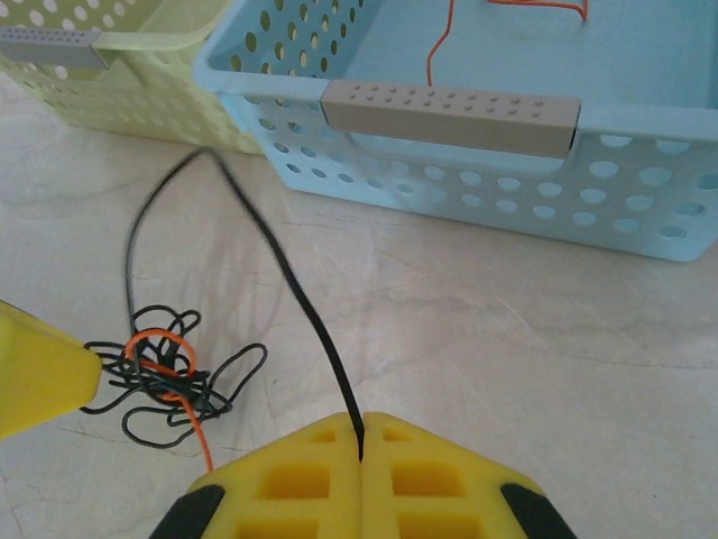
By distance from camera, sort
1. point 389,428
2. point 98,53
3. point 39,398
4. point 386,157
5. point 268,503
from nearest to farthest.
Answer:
point 268,503
point 389,428
point 39,398
point 386,157
point 98,53

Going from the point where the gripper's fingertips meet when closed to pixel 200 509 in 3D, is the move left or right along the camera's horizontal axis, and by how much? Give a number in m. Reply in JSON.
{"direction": "left", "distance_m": 0.022}

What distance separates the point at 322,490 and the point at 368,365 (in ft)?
0.38

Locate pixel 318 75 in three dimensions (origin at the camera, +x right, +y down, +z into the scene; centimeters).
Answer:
(-2.0, -11.0, 24.9)

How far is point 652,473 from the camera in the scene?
0.14 m

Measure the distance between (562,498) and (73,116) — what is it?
0.36 m

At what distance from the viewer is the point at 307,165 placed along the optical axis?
207 millimetres

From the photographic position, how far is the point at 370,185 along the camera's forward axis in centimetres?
20.4

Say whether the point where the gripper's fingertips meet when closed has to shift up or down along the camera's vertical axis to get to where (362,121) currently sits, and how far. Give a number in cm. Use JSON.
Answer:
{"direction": "up", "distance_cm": 8.5}

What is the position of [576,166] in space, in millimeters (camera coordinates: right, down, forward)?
(71, -33, 140)

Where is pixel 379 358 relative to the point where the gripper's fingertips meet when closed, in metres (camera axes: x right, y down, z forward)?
(0.009, 0.002, 0.093)

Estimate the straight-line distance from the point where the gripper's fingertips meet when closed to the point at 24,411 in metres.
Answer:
0.09

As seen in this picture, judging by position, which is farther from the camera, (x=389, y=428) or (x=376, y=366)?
(x=376, y=366)

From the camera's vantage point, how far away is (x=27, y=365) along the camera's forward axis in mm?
113

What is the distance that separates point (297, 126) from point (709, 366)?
0.593 ft

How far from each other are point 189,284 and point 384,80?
16.3 centimetres

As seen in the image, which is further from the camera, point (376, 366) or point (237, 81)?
point (376, 366)

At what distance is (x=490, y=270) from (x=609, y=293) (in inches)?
1.86

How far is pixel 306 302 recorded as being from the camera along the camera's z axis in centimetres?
20.2

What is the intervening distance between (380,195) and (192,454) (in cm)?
14.0

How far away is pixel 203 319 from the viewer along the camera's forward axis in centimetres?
21.5

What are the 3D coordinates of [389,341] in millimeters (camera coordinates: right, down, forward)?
(15, 30, 188)

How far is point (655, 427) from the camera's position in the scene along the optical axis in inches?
5.96

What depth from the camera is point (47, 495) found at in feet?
0.62

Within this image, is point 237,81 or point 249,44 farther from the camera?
point 249,44

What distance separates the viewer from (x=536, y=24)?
10.03 inches

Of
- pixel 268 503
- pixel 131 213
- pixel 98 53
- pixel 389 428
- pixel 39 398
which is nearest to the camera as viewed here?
pixel 268 503
